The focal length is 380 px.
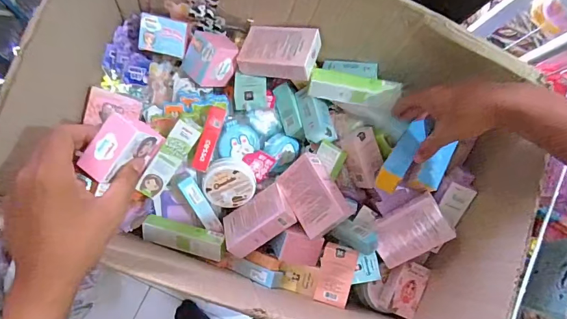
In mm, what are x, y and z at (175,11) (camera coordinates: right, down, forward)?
(-160, -218, 577)

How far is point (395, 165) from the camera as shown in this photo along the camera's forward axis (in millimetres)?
525

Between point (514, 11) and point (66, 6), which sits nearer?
point (66, 6)

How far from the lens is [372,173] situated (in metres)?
0.569

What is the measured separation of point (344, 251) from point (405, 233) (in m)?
0.091

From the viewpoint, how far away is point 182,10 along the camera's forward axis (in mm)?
573

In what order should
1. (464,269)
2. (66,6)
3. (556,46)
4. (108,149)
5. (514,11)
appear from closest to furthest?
(108,149)
(66,6)
(464,269)
(556,46)
(514,11)

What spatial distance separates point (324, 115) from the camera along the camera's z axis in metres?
0.588

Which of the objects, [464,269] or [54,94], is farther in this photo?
[464,269]

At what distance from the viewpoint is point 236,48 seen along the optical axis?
0.571m

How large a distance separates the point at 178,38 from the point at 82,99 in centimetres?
15.4

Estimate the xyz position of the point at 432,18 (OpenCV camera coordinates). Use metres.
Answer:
(0.178, -0.167, 0.468)

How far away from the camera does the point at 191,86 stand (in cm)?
57.3

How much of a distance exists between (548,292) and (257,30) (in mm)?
506

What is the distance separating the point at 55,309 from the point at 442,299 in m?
0.469

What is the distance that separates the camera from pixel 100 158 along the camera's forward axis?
13.93 inches

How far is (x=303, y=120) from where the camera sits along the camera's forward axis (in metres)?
0.573

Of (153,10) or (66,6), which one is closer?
(66,6)

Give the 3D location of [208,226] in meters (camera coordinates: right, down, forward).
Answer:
(-0.113, 0.102, 0.578)

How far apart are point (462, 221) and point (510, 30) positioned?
397mm

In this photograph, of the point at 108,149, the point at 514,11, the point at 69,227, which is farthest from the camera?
the point at 514,11

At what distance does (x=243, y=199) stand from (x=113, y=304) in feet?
2.935

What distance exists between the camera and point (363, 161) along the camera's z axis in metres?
0.567
